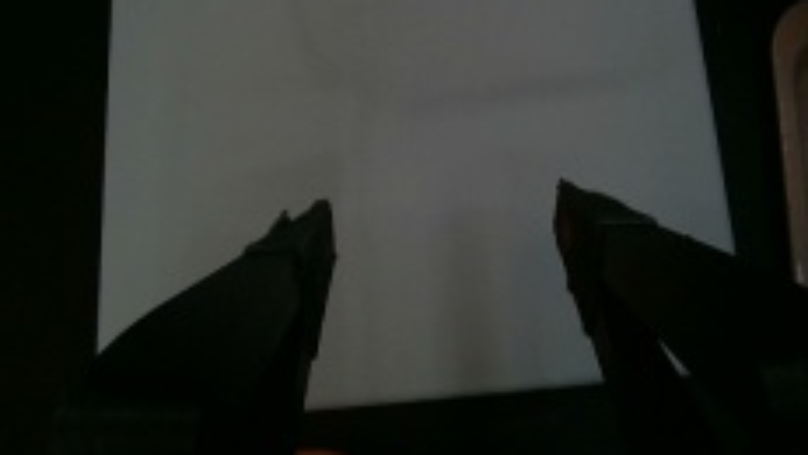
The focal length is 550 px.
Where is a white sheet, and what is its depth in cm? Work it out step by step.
Location: (390, 22)
Endpoints: (110, 56), (701, 56)
Apparent size = 701 − 110 = 591 px
True size ≈ 26.6 cm
Depth = focal length × true size / apparent size = 550 × 26.6 / 591 = 24.8 cm
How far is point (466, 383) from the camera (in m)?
0.212
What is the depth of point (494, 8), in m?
0.238
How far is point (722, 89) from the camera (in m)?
0.219
